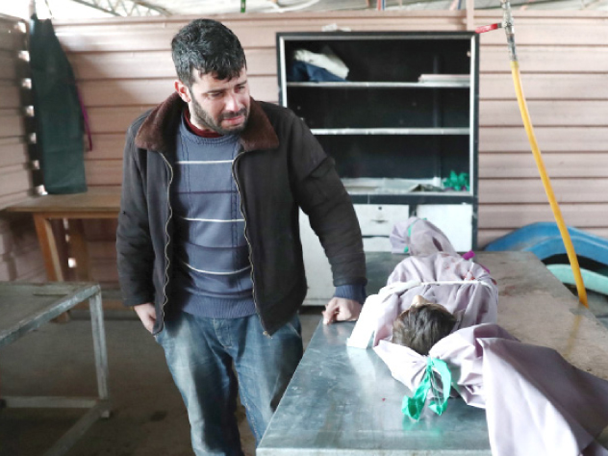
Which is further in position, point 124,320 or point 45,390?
point 124,320

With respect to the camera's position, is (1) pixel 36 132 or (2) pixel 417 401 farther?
(1) pixel 36 132

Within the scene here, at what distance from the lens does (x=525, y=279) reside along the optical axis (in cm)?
234

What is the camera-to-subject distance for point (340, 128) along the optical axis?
4393 mm

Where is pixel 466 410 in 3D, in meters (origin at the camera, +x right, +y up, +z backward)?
(0.36, -0.40, -1.32)

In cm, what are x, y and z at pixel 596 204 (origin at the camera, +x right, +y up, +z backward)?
(223, 18, -451)

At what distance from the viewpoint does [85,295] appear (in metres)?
2.58

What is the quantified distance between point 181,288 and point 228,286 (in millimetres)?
168

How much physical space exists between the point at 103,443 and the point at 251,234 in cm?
158

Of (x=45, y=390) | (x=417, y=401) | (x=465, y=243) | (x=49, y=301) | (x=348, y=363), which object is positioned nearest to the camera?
(x=417, y=401)

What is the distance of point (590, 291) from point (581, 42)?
1.79m

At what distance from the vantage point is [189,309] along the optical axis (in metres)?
1.81

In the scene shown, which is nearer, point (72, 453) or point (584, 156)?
point (72, 453)

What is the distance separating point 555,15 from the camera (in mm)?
4233

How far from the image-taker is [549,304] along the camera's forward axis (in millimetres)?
2049

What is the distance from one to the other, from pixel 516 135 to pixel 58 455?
3.64 meters

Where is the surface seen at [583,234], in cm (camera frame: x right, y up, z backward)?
(196, -4, -416)

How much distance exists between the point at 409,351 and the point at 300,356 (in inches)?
21.2

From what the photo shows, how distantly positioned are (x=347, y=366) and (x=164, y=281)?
0.61m

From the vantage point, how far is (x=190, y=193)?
172 centimetres

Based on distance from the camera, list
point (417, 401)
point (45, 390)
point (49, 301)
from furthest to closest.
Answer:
1. point (45, 390)
2. point (49, 301)
3. point (417, 401)

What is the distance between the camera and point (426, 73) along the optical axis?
434 cm

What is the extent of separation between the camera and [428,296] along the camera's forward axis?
173cm
